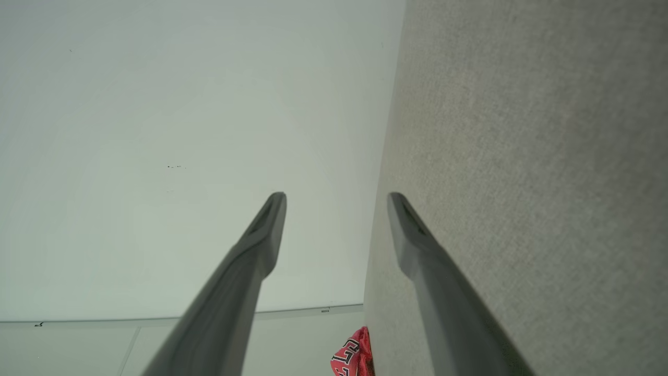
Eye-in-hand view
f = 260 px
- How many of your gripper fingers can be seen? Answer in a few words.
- Two fingers
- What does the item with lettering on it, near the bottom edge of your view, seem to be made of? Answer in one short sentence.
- It seems to be made of fabric.
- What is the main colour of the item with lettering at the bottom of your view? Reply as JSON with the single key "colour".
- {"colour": "red"}
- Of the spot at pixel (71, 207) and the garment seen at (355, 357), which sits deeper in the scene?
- The spot at pixel (71, 207)
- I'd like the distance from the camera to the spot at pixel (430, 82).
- Approx. 244 mm
